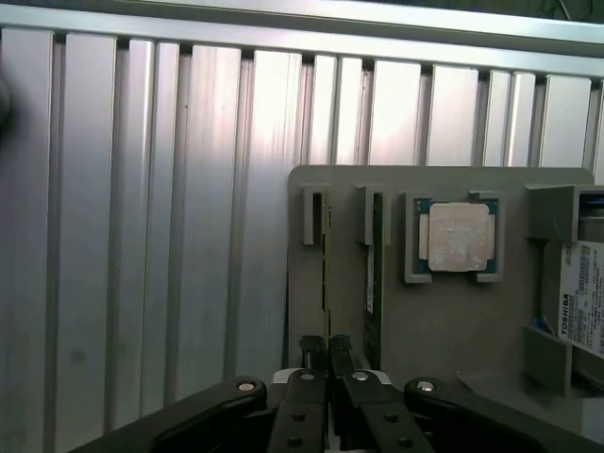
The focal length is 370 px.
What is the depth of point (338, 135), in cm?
24.8
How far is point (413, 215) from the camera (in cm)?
23.3
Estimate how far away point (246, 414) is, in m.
0.095
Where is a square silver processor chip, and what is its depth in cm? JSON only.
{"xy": [460, 241], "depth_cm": 23.3}
